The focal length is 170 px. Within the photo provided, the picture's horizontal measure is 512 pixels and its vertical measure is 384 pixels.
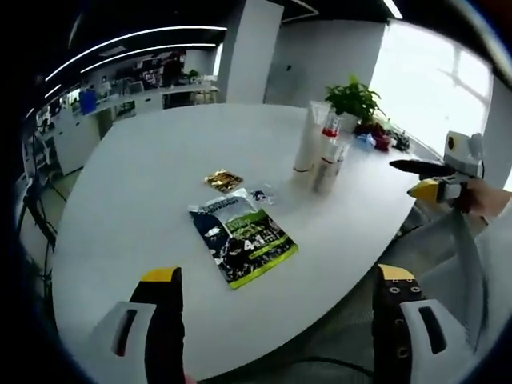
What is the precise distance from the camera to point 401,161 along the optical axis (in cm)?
25.6

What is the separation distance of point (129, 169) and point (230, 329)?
1.406 feet

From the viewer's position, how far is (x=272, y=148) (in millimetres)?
517

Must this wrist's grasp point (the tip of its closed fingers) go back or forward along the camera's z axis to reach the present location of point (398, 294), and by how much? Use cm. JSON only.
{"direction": "back", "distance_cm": 6.7}

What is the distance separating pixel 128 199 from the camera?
0.817ft

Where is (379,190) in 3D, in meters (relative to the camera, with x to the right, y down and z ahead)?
(0.332, -0.018, 0.452)

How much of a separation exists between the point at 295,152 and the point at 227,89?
247.2 centimetres

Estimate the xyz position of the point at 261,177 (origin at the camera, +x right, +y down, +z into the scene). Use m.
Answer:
(-0.026, -0.042, 0.382)

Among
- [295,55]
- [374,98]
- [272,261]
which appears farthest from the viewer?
[295,55]

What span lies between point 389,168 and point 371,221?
1.587ft

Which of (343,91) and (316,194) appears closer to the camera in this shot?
(316,194)

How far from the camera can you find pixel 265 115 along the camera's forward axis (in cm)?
86.4

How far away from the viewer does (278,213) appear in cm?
30.4

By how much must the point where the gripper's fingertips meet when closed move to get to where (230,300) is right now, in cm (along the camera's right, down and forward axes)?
(-4.8, 7.6, 4.9)

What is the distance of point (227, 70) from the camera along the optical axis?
207.8 cm

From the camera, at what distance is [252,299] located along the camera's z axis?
18.0 cm

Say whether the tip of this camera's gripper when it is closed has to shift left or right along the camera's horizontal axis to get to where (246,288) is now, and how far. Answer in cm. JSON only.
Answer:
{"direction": "left", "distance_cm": 3.0}

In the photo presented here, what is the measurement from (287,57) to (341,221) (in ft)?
11.555

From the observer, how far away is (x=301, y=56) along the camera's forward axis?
89.10 inches

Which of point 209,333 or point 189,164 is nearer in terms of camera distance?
point 209,333

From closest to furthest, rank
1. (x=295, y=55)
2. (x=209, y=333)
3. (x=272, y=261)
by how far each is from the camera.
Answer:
1. (x=209, y=333)
2. (x=272, y=261)
3. (x=295, y=55)

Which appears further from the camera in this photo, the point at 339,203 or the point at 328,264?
the point at 339,203

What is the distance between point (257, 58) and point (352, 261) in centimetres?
302.4

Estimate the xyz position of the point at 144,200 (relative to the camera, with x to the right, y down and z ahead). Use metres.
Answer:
(-0.249, 0.007, 0.259)

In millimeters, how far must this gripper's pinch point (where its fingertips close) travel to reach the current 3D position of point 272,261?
112

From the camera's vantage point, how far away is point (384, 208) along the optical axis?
1.256ft

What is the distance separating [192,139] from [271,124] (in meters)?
0.391
